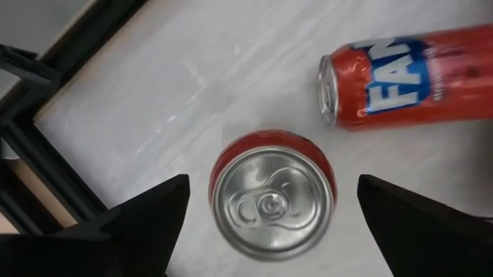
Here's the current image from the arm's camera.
Query: Swiping the red can at pixel (x=404, y=81) toward the gripper: left or right, from the camera's view?
Result: left
Query: In the image, which direction should the red-orange can at pixel (x=273, y=193) be nudged to increase its distance from the red can at pixel (x=404, y=81), right or left?
Result: left
